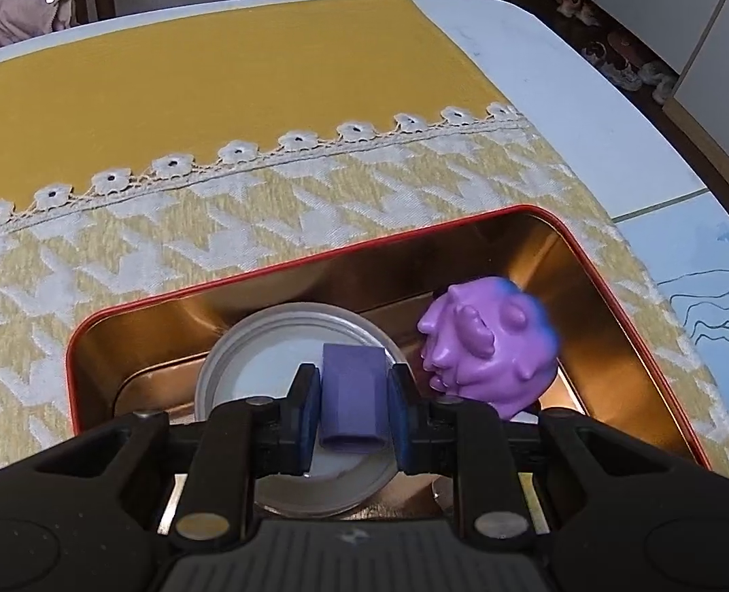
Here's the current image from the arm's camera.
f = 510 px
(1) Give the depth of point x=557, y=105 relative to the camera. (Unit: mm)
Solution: 343 mm.
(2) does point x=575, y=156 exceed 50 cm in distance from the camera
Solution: No.
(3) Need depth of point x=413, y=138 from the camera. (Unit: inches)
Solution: 11.4 in.
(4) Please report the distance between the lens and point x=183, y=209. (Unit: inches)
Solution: 9.6 in.
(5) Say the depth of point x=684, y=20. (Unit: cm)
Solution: 145.6 cm.
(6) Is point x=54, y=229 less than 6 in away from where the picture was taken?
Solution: No.
